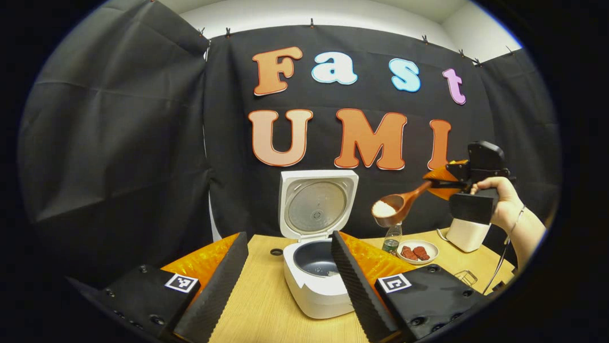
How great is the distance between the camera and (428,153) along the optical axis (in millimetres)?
796

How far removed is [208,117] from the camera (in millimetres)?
850

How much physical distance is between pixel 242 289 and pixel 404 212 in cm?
50.8

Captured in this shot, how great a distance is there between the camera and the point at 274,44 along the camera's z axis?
30.27 inches

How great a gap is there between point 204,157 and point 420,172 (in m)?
1.159

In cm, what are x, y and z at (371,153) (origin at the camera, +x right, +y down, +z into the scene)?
(31.8, -9.2, 81.8)

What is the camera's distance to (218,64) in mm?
800

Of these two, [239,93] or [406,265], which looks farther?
[239,93]

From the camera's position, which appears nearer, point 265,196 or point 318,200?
point 318,200

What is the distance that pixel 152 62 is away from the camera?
0.407 metres

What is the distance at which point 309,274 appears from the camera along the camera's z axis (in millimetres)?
361

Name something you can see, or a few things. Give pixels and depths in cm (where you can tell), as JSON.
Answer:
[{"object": "worktop", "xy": [266, 318]}, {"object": "small bottle", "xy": [392, 238], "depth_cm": 54.5}, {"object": "toaster", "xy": [468, 233]}, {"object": "wooden spoon", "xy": [399, 204], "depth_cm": 33.8}]

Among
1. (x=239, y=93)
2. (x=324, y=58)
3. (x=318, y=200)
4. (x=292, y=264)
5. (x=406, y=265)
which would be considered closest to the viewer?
(x=406, y=265)

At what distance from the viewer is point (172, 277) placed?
5.8 centimetres

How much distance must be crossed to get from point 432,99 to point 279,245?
1152mm

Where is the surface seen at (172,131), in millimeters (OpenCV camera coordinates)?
(-577, -190, 626)

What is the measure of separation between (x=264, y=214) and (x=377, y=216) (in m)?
0.750

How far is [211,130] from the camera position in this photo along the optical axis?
2.841ft
